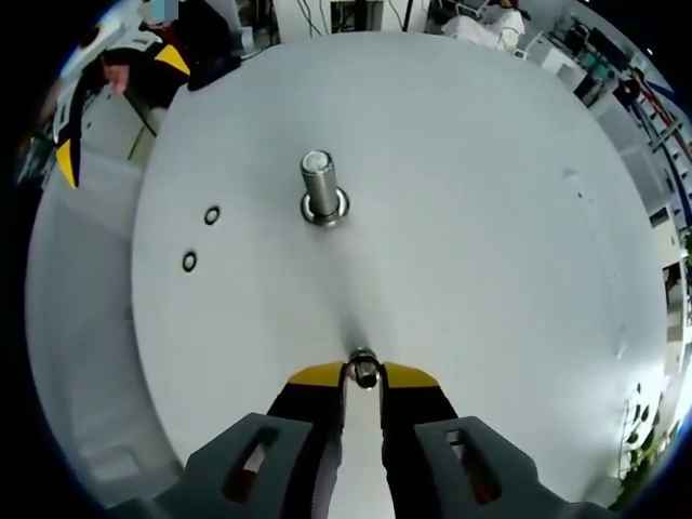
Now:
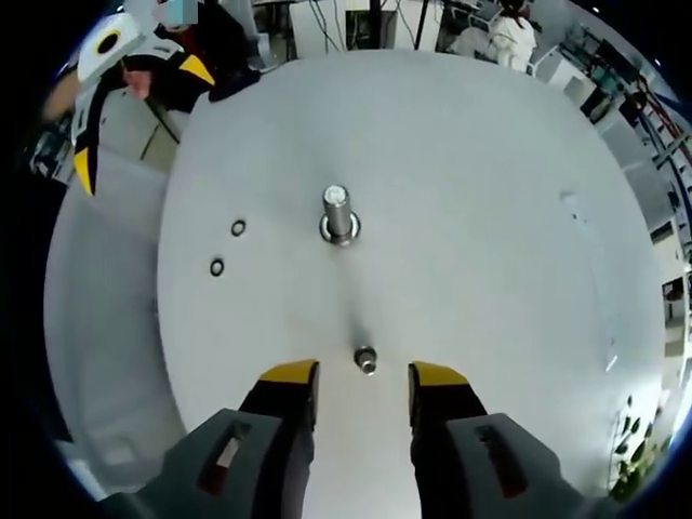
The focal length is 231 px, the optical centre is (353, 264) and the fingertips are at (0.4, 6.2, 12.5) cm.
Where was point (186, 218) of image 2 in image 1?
[160, 211]
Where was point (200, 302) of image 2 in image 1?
[172, 301]
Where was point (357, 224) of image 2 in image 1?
[345, 201]
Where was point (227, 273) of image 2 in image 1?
[200, 267]
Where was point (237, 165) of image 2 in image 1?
[213, 150]
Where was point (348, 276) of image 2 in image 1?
[336, 262]
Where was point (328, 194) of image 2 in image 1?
[307, 160]
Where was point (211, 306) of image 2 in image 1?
[184, 306]
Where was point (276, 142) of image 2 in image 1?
[254, 123]
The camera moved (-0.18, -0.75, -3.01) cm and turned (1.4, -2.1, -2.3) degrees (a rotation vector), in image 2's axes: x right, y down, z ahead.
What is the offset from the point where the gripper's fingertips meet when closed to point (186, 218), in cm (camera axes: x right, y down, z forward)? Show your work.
Same point in image 1: (160, 211)
Lens distortion: too large to triangulate
Depth ≈ 22.3 cm
Right of the camera ≈ -20.4 cm
Down from the camera ≈ -5.6 cm
Offset = (right, down, depth) - fingertips = (-20.4, -5.6, 22.3) - (0.4, 6.2, 12.5) = (-20.8, -11.8, 9.8) cm
Between the fingers? no
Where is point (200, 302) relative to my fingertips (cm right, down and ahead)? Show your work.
Same point in image 1: (172, 301)
Lens distortion: too large to triangulate
Depth ≈ 19.5 cm
Right of the camera ≈ -15.6 cm
Down from the camera ≈ 3.8 cm
Offset = (right, down, depth) - fingertips = (-15.6, 3.8, 19.5) - (0.4, 6.2, 12.5) = (-16.0, -2.4, 7.0) cm
Between the fingers? no
